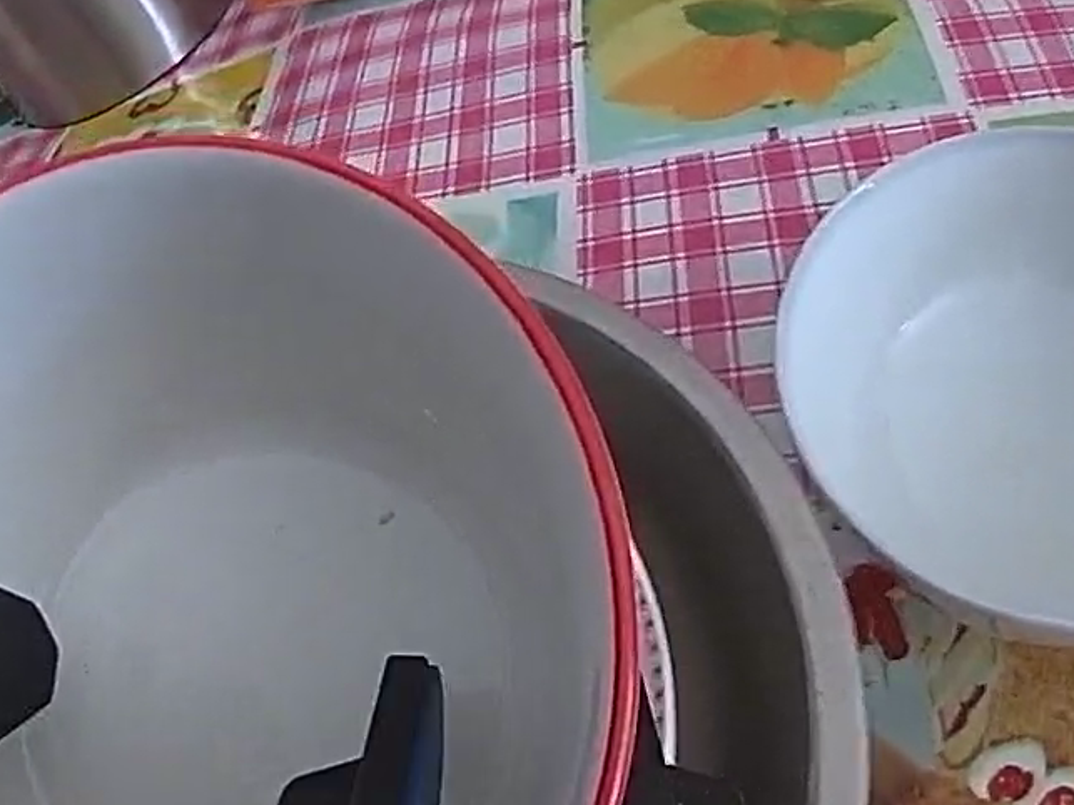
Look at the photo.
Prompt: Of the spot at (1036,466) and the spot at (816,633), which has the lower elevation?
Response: spot at (1036,466)

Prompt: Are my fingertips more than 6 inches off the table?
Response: No.

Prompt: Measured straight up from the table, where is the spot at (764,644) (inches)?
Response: 2

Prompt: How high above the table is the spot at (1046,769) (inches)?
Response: 0

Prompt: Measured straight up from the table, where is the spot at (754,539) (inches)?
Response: 2

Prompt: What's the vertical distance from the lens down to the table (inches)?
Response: 8

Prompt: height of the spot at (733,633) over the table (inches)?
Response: 2

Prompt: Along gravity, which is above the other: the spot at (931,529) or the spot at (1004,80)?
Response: spot at (931,529)

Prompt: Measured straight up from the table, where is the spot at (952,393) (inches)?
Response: 1

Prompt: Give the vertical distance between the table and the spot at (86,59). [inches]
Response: 1

